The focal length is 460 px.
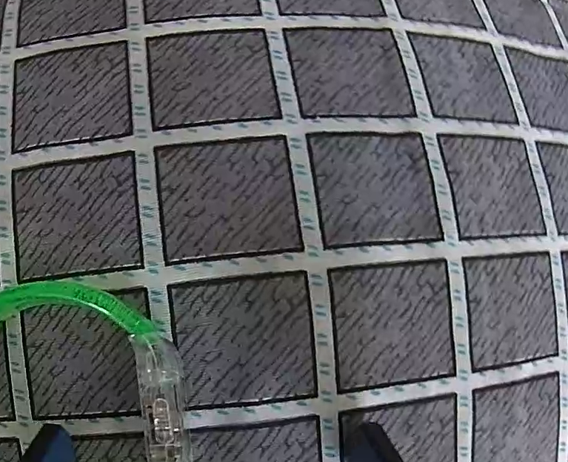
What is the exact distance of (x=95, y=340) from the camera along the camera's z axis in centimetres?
11.0

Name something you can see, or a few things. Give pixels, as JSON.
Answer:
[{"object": "green plastic bangle", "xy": [44, 402]}]

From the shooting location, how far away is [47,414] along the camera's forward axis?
10.3 centimetres

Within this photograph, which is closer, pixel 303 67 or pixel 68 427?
pixel 68 427

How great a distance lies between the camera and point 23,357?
0.346 feet

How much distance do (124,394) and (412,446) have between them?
8.2 cm

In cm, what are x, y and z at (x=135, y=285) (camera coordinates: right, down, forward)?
(-3.9, 1.4, 11.5)

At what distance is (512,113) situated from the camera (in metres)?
0.14

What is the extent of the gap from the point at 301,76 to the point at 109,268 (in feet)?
0.26

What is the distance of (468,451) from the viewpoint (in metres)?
0.12

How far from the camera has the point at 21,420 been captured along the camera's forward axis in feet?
0.33

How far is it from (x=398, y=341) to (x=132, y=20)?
126 millimetres

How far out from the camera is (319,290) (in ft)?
0.40

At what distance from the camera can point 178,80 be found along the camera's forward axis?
12.8cm

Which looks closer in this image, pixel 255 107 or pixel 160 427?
pixel 160 427

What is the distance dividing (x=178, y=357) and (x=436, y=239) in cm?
8.0

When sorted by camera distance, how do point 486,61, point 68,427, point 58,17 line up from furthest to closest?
point 486,61, point 58,17, point 68,427

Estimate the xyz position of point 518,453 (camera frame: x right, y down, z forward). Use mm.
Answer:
(79, 66, 120)
